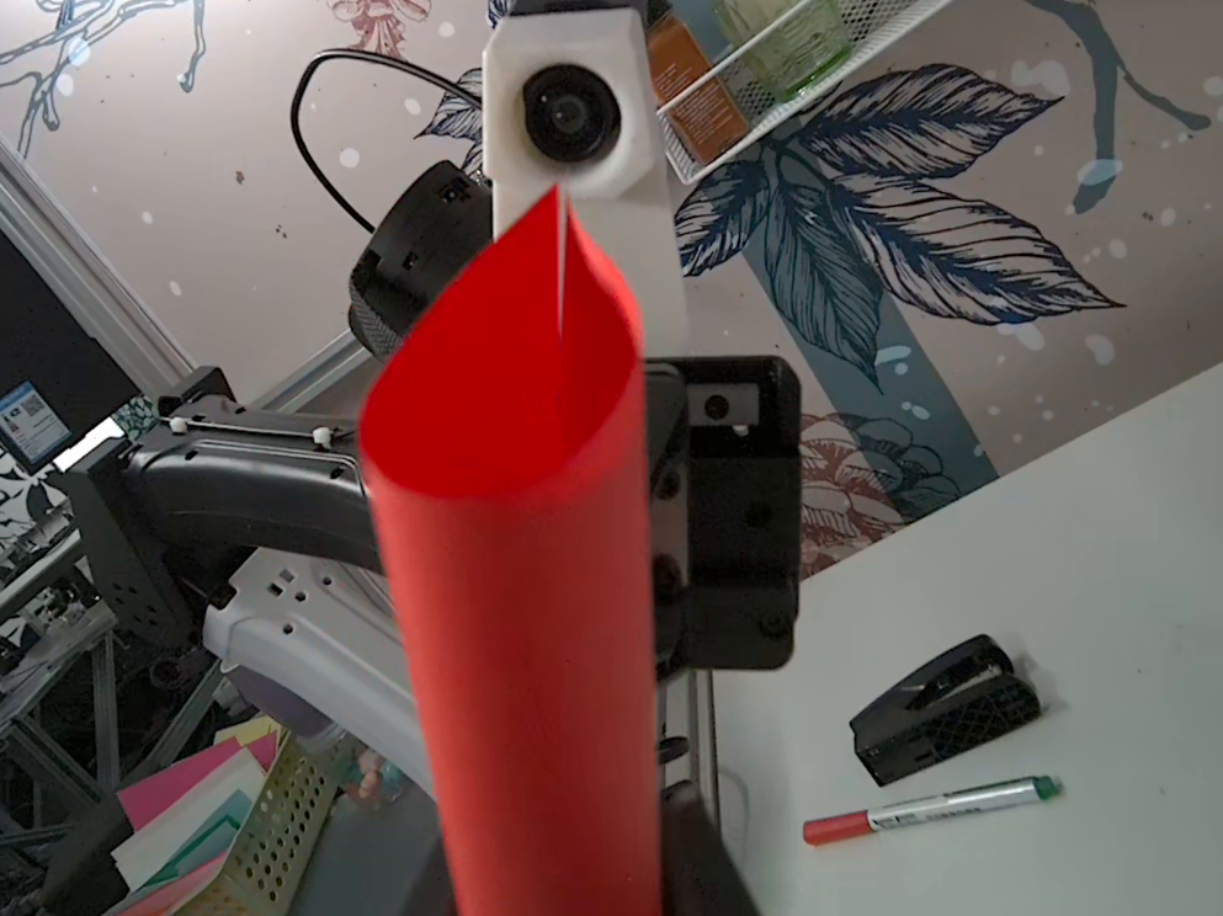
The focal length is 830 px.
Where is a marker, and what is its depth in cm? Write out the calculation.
Pixel: (1042, 787)
Endpoints: (803, 834), (1059, 784)
Size in pixels = sqrt((1059 - 803)^2 + (834 - 784)^2) = 261 px
Real size: about 14.4 cm
Distance from the camera = focal length * real size / size in pixels = 830 * 14.4 / 261 = 45.8 cm
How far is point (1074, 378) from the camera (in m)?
0.690
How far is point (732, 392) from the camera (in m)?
0.186
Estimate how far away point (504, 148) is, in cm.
15.7
